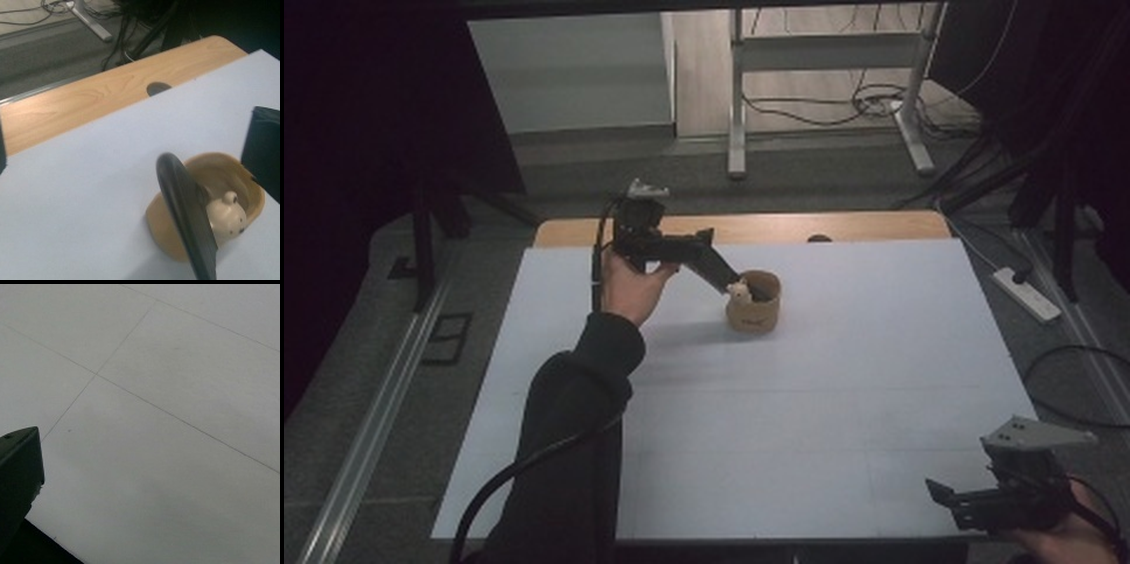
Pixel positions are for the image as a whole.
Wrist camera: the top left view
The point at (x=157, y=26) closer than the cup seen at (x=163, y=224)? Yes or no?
no
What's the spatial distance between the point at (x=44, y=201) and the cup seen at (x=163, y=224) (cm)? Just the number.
12.1
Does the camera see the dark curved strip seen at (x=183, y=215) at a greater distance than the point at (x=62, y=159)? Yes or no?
no
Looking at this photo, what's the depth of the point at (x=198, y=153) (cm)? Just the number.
33.5
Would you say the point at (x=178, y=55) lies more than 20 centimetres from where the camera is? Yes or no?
yes
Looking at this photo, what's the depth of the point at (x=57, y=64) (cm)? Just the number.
137.5
